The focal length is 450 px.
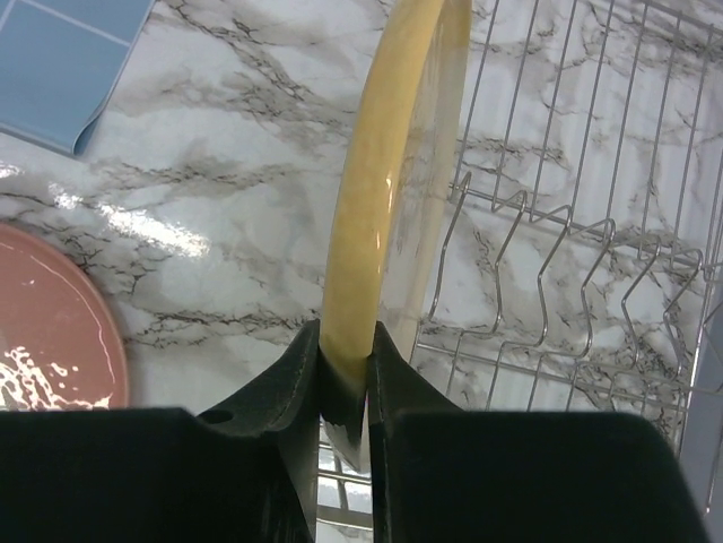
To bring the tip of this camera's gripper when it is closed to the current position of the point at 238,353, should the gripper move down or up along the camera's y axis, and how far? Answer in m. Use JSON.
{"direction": "down", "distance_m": 0.032}

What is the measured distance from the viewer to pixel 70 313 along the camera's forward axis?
264 mm

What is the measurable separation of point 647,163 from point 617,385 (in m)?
0.183

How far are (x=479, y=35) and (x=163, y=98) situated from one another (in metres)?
0.236

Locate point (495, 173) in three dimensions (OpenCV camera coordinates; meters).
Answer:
(0.099, -0.075, 0.333)

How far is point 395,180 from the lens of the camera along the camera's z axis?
0.104m

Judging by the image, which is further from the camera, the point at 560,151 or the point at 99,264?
the point at 560,151

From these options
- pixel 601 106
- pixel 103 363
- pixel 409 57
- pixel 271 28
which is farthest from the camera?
pixel 601 106

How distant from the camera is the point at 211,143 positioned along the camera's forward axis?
0.964 feet

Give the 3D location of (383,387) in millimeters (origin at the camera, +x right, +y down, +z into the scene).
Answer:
(4, 23, 90)

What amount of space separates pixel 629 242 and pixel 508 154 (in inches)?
4.89

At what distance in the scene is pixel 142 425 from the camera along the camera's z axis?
0.112 feet

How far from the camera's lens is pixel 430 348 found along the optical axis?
0.316 metres

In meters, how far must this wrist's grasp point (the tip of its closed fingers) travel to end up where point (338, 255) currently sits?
0.051

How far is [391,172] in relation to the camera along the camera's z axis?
10.3 cm

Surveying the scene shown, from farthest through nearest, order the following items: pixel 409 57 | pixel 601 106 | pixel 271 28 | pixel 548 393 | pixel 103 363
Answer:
pixel 601 106, pixel 548 393, pixel 271 28, pixel 103 363, pixel 409 57

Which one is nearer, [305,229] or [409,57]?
[409,57]

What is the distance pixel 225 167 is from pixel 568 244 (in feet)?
0.855

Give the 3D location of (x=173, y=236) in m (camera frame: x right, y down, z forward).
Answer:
(-0.124, -0.024, 0.286)

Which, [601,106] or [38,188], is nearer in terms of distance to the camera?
[38,188]

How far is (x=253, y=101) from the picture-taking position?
0.301m

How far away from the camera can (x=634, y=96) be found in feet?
1.191

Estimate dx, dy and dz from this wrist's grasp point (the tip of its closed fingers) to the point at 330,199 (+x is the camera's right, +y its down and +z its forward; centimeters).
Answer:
(-1.8, -7.1, 15.9)

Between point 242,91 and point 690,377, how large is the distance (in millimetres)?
413

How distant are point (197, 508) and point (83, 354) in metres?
0.270

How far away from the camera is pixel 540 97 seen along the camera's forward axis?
34.5cm

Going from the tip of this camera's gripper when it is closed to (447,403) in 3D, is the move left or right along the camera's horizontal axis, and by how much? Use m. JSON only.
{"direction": "right", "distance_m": 0.022}
